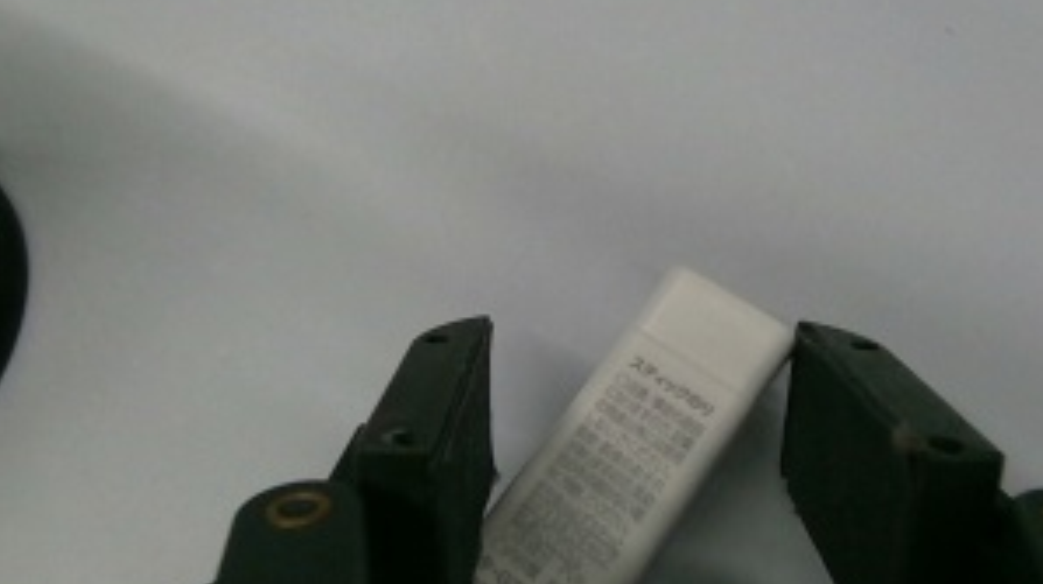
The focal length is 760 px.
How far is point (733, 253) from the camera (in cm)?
12.6
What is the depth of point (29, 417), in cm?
12.9
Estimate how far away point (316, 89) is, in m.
0.146
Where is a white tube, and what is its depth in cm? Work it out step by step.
Pixel: (579, 522)
Edges: (512, 485), (645, 568)
Apparent size = √((645 - 512)² + (568 - 485)²) = 157 px
True size ≈ 1.9 cm
Depth = focal length · true size / apparent size = 760 · 1.9 / 157 = 9.2 cm
